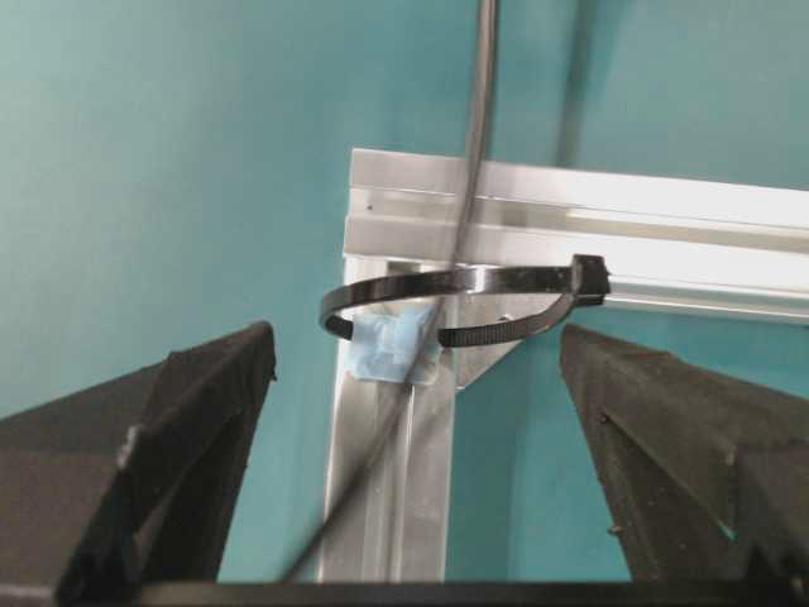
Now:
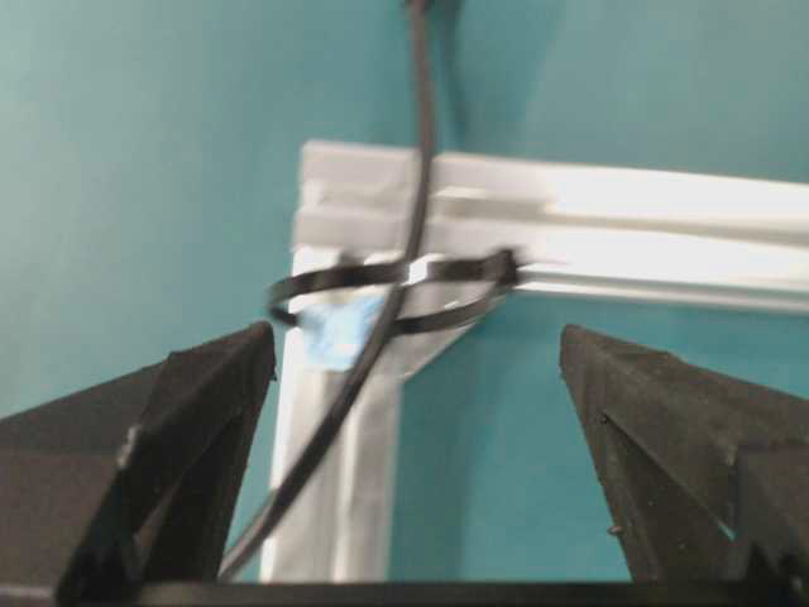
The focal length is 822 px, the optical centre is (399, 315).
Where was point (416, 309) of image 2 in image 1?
[463, 319]
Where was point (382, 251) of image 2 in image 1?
[430, 261]
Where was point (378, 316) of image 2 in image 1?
[428, 327]
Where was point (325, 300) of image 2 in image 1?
[378, 311]
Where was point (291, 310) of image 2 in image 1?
[344, 321]
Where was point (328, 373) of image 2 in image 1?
[379, 384]
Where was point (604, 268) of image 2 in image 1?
[659, 277]
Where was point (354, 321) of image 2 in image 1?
[407, 332]
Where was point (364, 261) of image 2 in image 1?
[417, 270]
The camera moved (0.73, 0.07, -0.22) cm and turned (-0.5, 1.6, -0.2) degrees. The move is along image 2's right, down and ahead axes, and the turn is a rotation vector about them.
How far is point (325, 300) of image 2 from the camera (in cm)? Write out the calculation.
In image 1: (378, 311)
Lens distortion: small
Corrected for the turn = (378, 311) rotated by (0.5, -1.6, 0.2) degrees = (355, 304)
Parallax in x = 355 − 325 = 30 px
Pixels from centre = 355 − 399 = -44 px
Depth = (focal length × move right − pixels from centre × move ahead) / parallax = (822 × 0.73 − (-44) × (-0.22)) / 30 = (600.06 − 9.68) / 30 = 590.38 / 30 = 19.7 cm
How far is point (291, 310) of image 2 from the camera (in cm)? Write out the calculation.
In image 1: (344, 321)
Lens distortion: small
Corrected for the turn = (344, 321) rotated by (0.5, -1.6, 0.2) degrees = (321, 314)
Parallax in x = 321 − 291 = 30 px
Pixels from centre = 321 − 399 = -78 px
Depth = (focal length × move right − pixels from centre × move ahead) / parallax = (822 × 0.73 − (-78) × (-0.22)) / 30 = (600.06 − 17.16) / 30 = 582.9 / 30 = 19.4 cm
